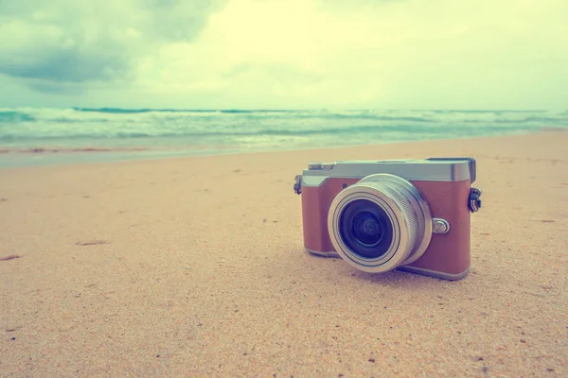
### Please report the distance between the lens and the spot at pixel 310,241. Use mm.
approximately 400 mm

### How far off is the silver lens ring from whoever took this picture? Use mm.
approximately 318 mm

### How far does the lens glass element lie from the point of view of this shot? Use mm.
approximately 343 mm

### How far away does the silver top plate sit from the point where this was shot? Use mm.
approximately 347 mm

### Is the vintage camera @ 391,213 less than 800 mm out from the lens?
yes

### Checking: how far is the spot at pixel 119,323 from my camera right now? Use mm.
approximately 314 mm

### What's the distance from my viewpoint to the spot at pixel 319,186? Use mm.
approximately 382 mm

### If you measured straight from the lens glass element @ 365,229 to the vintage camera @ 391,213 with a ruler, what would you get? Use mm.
approximately 27 mm

